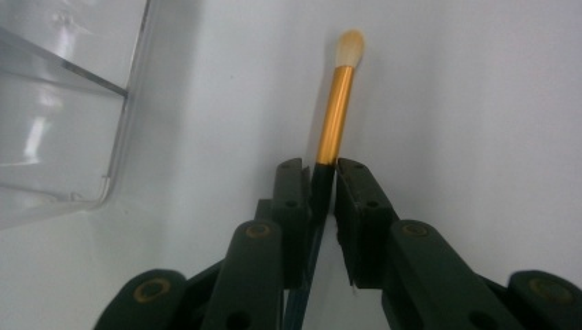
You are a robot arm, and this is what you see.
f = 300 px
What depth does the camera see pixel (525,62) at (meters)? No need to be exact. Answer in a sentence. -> Pixel (525,62) has a depth from the camera of 0.11 m.
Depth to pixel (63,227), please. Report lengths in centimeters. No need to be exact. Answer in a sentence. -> Relative to the camera, pixel (63,227) sits at a depth of 10 cm.
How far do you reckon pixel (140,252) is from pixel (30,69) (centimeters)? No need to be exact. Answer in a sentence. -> Going straight from pixel (140,252) to pixel (30,69) covers 7 cm.
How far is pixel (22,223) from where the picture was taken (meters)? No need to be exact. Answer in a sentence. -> The camera sees pixel (22,223) at a depth of 0.10 m.
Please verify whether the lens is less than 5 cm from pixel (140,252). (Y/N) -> N
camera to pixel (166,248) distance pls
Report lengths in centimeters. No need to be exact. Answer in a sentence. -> Pixel (166,248) appears at a camera distance of 11 cm.
